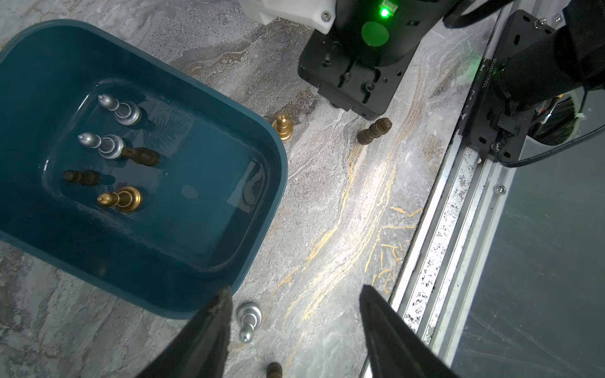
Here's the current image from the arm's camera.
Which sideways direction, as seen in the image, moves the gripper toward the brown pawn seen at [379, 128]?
right
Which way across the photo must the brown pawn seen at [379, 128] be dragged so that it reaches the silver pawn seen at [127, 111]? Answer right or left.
left
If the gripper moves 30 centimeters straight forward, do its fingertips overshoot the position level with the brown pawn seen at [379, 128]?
yes
